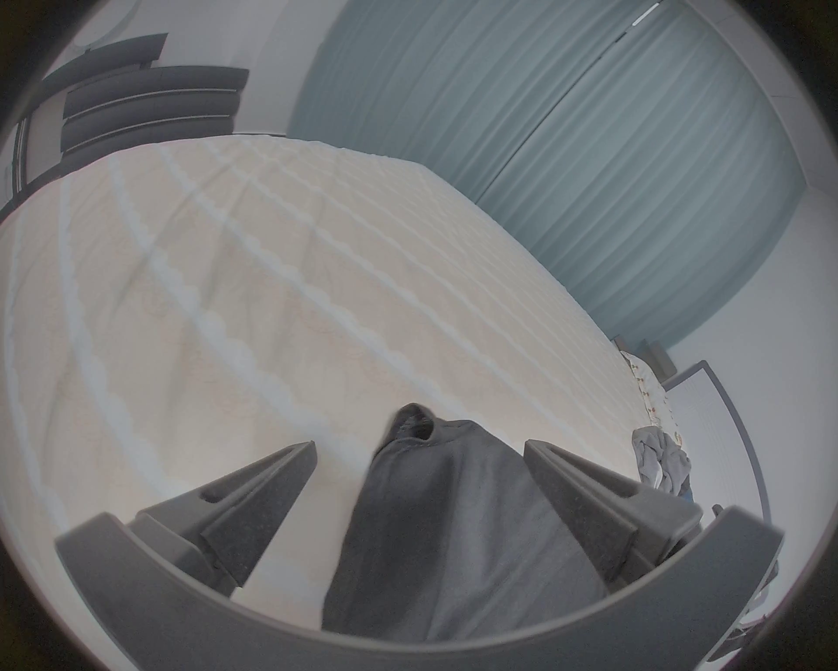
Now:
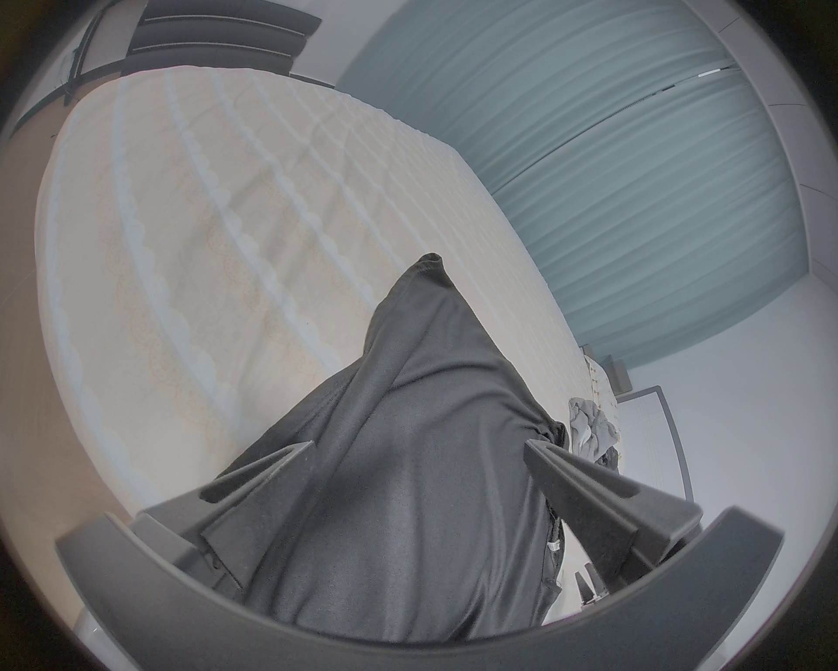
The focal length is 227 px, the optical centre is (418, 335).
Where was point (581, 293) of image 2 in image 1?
[600, 283]
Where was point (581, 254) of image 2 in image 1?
[590, 242]
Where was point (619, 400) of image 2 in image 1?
[667, 388]
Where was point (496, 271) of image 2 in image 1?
[520, 319]
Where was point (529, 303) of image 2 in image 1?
[564, 336]
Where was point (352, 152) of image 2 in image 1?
[243, 220]
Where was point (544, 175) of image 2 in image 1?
[527, 165]
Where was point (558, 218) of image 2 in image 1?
[556, 208]
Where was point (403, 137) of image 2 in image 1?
[349, 165]
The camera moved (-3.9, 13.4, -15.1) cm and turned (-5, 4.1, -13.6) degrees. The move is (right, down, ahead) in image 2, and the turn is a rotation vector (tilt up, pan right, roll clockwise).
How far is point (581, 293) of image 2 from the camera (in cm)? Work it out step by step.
Same point in image 1: (600, 283)
Lens distortion: too large to triangulate
Depth ≈ 134.5 cm
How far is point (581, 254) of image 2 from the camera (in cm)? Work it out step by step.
Same point in image 1: (590, 242)
Lens distortion: too large to triangulate
Depth ≈ 122.4 cm
